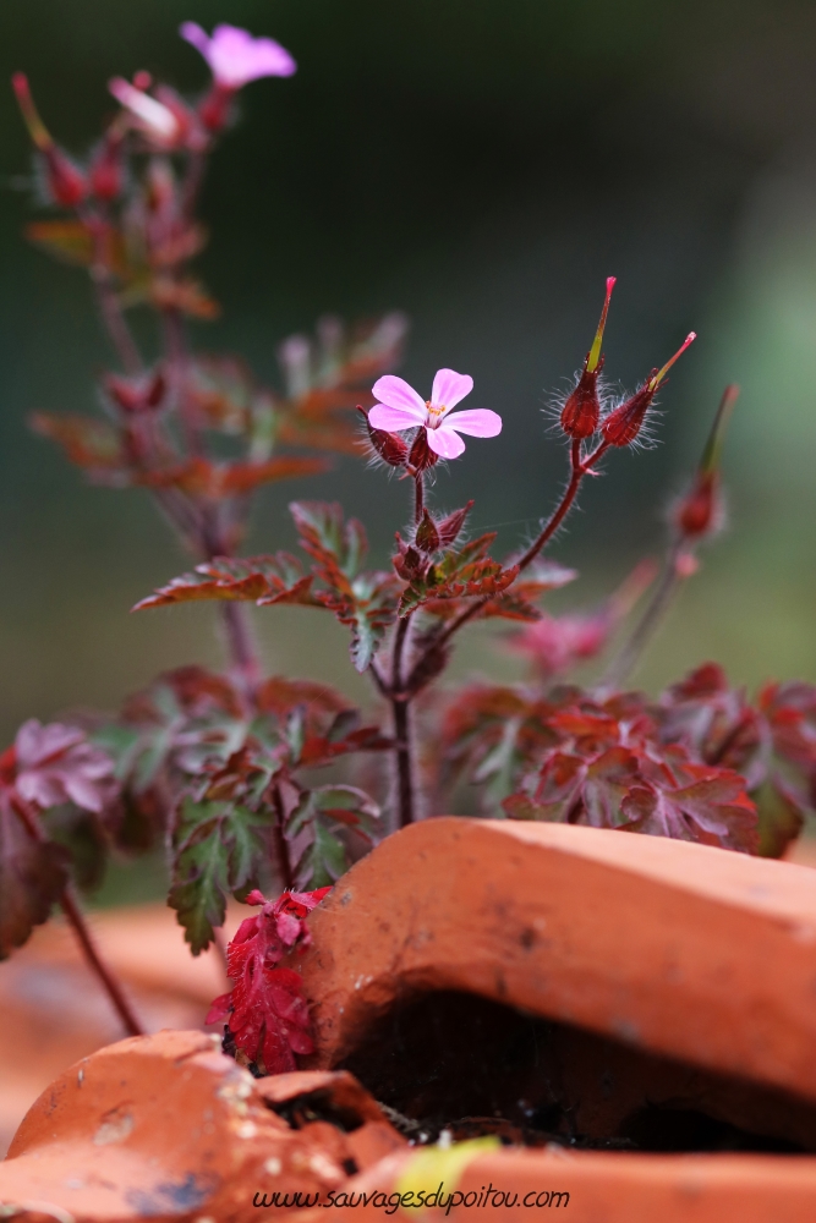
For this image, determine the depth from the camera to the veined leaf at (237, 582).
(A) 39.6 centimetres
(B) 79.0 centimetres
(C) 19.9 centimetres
(C) 19.9 centimetres

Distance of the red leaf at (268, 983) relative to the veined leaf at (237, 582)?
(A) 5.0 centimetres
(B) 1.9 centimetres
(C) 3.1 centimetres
(A) 5.0 centimetres

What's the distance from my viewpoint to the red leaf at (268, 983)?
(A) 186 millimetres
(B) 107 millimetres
(A) 186 millimetres

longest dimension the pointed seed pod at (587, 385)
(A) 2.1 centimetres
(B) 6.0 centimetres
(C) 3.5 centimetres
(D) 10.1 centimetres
(A) 2.1 centimetres

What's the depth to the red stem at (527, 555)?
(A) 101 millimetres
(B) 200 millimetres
(B) 200 millimetres

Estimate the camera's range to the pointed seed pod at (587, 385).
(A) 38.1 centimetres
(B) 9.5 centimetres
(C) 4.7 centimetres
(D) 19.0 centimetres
(D) 19.0 centimetres

